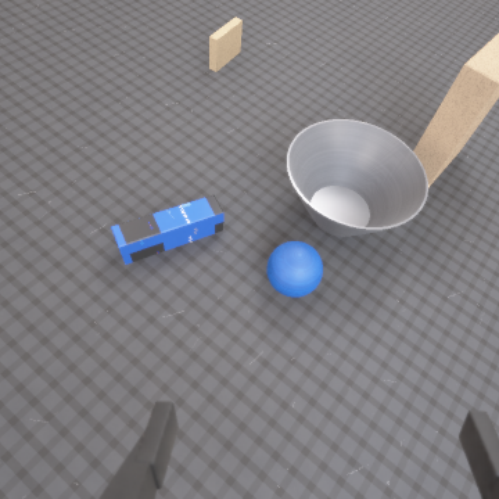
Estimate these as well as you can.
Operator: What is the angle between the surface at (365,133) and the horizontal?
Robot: ~64 deg
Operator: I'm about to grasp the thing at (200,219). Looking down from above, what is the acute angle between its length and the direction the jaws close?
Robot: ~30 deg
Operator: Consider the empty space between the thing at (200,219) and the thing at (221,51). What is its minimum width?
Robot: ~196 millimetres
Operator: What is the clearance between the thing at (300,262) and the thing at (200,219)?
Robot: ~51 millimetres
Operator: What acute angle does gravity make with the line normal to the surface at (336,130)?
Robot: ~64 deg
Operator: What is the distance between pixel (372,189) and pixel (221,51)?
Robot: ~229 millimetres
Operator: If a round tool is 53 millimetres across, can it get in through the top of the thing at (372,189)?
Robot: yes
